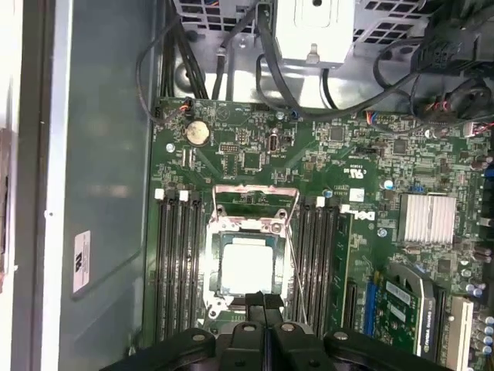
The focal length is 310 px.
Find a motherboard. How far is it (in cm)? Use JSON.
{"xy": [338, 216], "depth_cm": 27.1}
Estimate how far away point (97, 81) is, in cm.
16.1
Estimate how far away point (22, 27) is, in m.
0.122
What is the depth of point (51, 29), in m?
0.123
